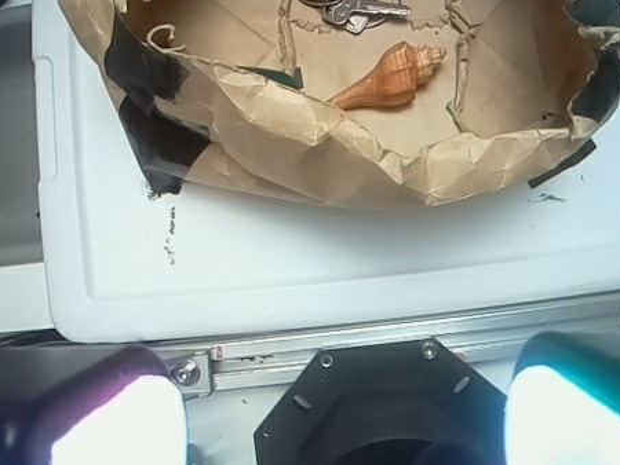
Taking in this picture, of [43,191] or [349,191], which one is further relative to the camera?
[43,191]

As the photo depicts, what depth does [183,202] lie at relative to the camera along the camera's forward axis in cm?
29.0

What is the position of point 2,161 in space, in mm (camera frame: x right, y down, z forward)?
(-224, -51, 324)

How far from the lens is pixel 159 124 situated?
8.69 inches

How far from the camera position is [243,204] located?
0.943 feet

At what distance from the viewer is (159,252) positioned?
0.291 metres

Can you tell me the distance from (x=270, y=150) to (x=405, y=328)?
0.153m

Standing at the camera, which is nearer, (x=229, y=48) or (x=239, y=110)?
(x=239, y=110)

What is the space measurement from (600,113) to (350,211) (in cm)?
14.8

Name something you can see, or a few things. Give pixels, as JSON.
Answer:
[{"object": "pickle", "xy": [270, 77]}]

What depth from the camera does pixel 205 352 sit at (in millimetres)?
287

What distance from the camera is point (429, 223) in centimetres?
27.9

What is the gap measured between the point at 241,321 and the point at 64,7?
7.58 inches

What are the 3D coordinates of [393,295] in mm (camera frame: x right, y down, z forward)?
(51, 39, 279)

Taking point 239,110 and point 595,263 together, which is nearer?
point 239,110

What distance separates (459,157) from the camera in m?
0.172

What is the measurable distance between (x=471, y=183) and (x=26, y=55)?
329mm

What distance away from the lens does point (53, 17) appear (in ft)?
0.996
